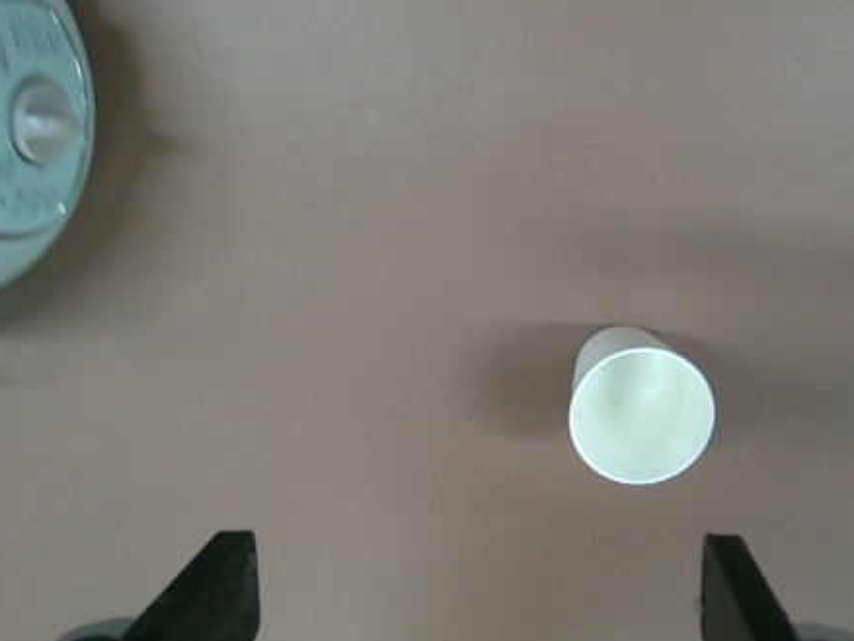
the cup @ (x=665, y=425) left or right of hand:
right
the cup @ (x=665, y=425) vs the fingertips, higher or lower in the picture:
higher
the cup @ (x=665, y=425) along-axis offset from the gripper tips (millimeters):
242
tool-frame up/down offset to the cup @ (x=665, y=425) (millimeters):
down: 33
